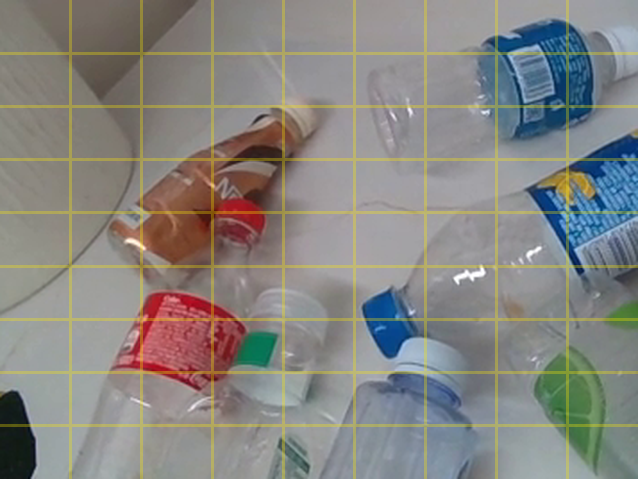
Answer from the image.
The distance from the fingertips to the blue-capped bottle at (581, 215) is 0.226 m.
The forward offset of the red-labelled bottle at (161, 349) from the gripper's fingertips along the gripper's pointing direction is 0.204 m.
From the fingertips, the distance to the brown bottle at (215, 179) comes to 0.368 m.
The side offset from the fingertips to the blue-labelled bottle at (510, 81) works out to 0.075 m to the right.
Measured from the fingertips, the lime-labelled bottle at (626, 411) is 0.172 m away.
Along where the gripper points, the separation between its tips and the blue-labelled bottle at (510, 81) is 0.296 m.
